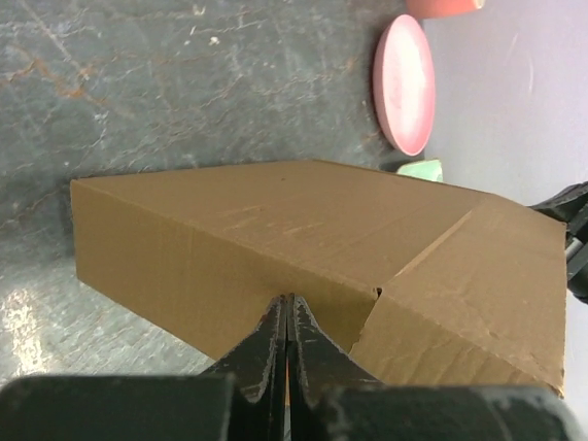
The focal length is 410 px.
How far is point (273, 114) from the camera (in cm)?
40.2
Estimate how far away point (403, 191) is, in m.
0.303
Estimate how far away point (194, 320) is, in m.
0.188
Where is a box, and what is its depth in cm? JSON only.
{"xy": [436, 280], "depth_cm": 15.4}
